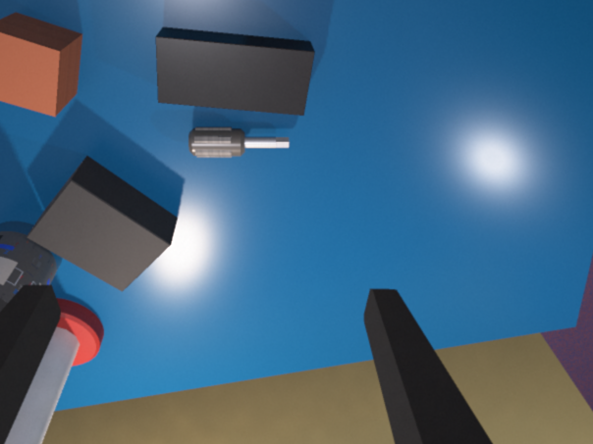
lens-to-screwdriver seen at <228, 141> distance	31 cm
lens-to-box seen at <104, 225> distance	33 cm
lens-to-point at <139, 50> distance	29 cm
lens-to-block seen at <233, 71> distance	28 cm
